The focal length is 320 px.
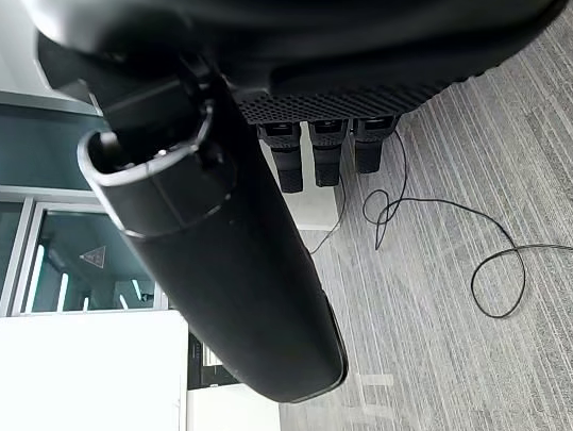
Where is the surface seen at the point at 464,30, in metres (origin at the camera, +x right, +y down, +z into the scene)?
(0.028, -0.029, 0.052)

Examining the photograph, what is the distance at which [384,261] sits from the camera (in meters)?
1.228

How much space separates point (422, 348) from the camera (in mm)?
1004

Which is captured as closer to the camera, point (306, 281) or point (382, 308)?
point (306, 281)

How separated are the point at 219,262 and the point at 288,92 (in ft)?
0.117

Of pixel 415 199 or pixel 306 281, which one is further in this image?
pixel 415 199

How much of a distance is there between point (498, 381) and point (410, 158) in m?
0.715

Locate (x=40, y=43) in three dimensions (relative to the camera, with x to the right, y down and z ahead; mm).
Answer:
(-38, -27, 52)

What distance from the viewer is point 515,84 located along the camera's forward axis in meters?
0.765

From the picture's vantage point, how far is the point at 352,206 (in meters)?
1.483

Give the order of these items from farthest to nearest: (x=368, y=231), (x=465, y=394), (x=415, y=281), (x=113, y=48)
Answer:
(x=368, y=231) > (x=415, y=281) > (x=465, y=394) > (x=113, y=48)

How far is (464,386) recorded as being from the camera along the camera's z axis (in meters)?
0.847

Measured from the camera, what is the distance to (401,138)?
3.833 ft

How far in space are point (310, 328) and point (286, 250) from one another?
0.071 ft

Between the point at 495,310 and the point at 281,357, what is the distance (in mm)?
904

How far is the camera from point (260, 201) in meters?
0.062

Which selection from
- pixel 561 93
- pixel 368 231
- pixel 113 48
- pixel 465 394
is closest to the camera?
pixel 113 48

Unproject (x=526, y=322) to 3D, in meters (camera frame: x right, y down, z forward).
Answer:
(0.551, 0.246, 0.705)

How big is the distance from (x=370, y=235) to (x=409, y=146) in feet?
1.284

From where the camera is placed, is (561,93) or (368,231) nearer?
(561,93)

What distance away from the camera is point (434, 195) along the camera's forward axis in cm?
100.3

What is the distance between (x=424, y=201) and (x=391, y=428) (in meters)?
0.817

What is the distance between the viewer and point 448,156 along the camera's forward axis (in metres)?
0.958
